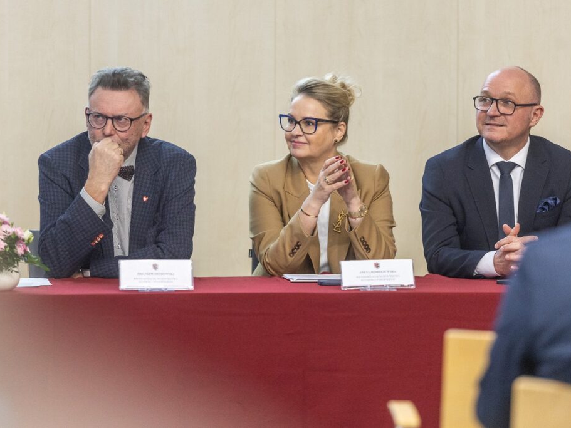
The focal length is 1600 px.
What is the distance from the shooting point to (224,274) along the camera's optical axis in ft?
30.8

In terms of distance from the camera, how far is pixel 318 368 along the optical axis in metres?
4.69

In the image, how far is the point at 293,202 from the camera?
6543 millimetres

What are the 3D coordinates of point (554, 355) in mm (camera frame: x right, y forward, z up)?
(346, 2062, -182)

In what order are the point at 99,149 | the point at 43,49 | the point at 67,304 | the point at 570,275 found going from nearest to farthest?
the point at 570,275 < the point at 67,304 < the point at 99,149 < the point at 43,49

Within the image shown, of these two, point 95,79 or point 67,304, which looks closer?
point 67,304

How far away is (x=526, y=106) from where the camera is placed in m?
6.80

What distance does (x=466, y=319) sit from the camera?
4819mm

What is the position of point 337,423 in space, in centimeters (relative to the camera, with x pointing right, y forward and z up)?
(15, 465, -61)

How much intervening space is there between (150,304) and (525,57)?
5.16 meters

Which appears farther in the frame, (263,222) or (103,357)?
(263,222)

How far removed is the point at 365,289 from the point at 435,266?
1460 millimetres

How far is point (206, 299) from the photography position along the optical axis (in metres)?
4.67

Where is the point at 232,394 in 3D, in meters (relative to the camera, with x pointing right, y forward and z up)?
(-0.15, 4.62, -0.52)

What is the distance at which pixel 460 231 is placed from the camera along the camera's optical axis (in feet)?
22.0

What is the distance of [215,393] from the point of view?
4610 mm

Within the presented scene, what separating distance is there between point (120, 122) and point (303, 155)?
776 mm

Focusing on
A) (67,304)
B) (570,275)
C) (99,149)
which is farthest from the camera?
(99,149)

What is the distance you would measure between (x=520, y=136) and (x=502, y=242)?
3.81 ft

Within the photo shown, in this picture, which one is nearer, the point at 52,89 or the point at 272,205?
the point at 272,205

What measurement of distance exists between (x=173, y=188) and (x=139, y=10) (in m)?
2.93

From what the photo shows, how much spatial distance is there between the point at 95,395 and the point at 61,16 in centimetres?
479

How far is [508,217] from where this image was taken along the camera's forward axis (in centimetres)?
658
